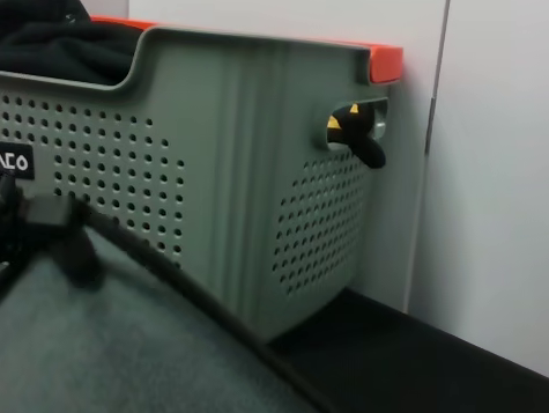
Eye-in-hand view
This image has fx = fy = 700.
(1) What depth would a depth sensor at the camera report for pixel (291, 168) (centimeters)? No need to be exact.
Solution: 42
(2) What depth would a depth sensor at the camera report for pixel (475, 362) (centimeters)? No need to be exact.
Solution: 46
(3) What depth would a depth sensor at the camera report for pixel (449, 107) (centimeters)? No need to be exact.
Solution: 55
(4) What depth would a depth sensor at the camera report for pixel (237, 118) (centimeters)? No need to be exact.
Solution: 38
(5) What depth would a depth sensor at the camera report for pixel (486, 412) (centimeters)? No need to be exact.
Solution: 40
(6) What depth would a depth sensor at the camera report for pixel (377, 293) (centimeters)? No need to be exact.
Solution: 63
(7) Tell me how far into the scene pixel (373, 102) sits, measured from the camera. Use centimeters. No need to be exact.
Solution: 49
